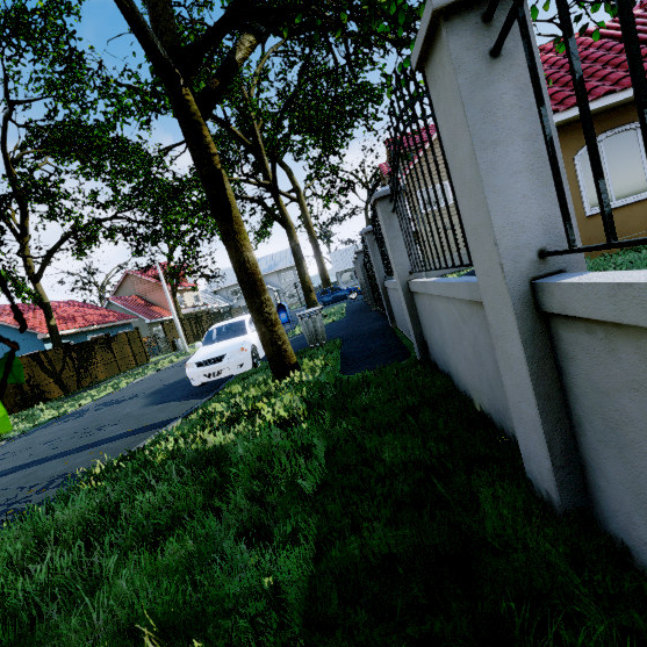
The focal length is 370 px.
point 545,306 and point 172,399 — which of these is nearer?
point 545,306

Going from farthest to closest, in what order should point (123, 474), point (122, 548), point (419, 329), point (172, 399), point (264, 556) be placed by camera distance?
point (172, 399) > point (419, 329) > point (123, 474) > point (122, 548) > point (264, 556)

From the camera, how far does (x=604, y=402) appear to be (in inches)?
59.3

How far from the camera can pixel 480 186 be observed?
1.77 meters

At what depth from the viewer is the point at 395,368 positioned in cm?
568

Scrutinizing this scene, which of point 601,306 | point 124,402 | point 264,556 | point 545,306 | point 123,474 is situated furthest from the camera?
point 124,402

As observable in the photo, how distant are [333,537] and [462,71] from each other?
2517mm

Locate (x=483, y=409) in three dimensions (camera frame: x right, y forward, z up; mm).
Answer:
(1399, 3326, -761)

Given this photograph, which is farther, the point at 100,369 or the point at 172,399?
the point at 100,369

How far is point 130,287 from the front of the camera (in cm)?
4089

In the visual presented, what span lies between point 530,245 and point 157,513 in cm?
314

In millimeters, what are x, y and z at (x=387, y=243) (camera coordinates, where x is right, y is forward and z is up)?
(924, 5562, 1169)

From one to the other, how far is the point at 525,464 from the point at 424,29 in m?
2.35

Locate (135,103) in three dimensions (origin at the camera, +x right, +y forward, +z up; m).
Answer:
(-4.11, 8.01, 4.76)

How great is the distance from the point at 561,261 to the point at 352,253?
59709 mm

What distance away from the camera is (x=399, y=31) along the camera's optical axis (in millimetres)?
4519

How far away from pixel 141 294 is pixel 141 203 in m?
24.5

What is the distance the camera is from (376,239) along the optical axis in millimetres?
8523

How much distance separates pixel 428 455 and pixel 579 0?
5632 mm

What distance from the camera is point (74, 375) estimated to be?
1904cm

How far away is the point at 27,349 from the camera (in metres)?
23.3

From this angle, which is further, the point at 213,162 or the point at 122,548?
the point at 213,162

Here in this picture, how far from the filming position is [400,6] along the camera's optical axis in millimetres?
4480
